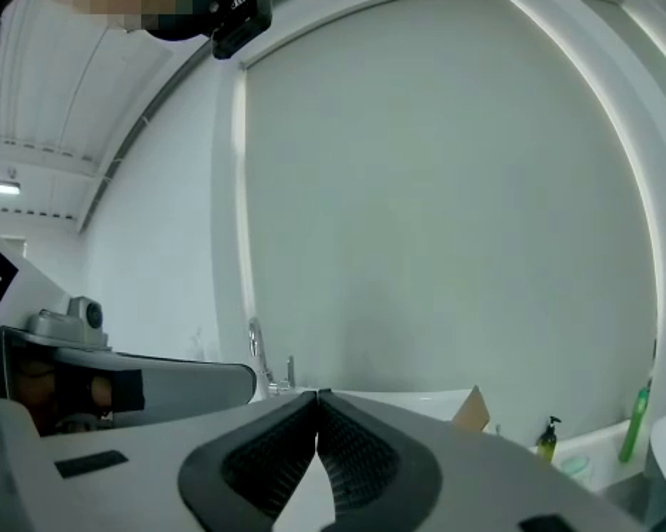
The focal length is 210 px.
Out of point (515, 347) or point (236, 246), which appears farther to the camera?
point (236, 246)

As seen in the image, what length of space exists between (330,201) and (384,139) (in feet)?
0.982

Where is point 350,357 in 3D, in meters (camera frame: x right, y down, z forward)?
(0.061, 0.311, 0.697)

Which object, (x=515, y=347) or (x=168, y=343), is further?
(x=168, y=343)

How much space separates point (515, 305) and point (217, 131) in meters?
1.320

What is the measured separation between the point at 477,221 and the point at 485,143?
0.274 m

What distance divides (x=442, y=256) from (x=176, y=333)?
1.056 metres

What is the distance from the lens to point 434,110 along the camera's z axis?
2.117 ft

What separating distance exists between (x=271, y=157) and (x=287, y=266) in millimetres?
490

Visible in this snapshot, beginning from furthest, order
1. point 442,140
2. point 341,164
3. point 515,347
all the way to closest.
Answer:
point 341,164 → point 442,140 → point 515,347

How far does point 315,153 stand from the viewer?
0.798m

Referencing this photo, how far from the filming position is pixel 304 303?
2.528 ft

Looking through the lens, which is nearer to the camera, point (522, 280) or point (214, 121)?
point (522, 280)

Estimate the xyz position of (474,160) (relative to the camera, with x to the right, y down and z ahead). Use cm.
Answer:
(45.1, -34.1, 59.4)

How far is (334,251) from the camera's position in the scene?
744mm

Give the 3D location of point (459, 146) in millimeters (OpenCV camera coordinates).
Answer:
(417, -396, 612)

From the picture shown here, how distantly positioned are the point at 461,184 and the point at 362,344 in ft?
1.979

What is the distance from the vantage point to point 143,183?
3.379 feet

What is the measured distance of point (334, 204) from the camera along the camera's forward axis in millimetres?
757

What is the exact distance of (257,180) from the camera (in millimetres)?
890

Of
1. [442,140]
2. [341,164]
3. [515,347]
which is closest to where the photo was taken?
[515,347]

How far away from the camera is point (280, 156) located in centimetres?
85.8

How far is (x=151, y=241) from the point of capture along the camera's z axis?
900 mm
